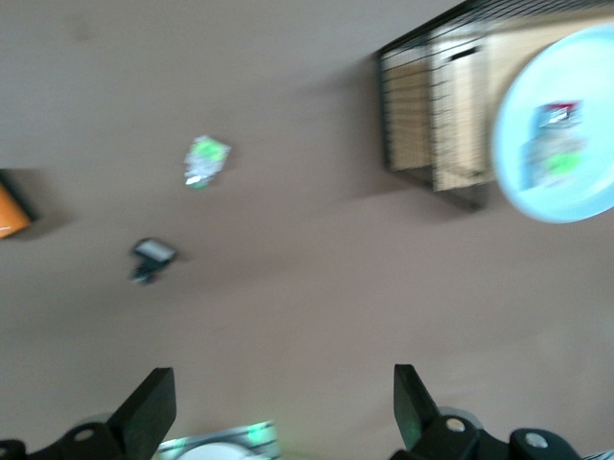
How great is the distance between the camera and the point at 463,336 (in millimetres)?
643

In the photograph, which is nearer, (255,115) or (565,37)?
(565,37)

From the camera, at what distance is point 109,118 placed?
0.470 meters

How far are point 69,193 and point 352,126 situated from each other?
1.284ft

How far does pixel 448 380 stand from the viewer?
2.203 feet

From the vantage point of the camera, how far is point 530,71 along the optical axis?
1.136 ft

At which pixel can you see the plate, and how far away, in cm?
(576,203), 40.0 cm

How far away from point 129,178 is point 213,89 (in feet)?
0.539

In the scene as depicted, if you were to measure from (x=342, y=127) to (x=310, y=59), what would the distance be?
0.095 m

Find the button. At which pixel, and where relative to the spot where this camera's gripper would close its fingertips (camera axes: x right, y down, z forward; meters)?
(554, 143), offset (0.263, -0.156, 0.217)

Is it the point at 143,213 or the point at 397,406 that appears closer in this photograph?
the point at 397,406

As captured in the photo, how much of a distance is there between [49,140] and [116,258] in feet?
0.573

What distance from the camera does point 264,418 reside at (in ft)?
2.144

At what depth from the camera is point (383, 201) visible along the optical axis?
0.547m

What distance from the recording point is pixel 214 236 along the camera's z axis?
53.6 centimetres

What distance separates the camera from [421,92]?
1.476 ft

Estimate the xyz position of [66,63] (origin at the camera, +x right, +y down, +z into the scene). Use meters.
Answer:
(-0.294, -0.207, 0.446)

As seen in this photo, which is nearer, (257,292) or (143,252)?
(143,252)

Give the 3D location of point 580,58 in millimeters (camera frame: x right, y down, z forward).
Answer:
(262, -170, 357)
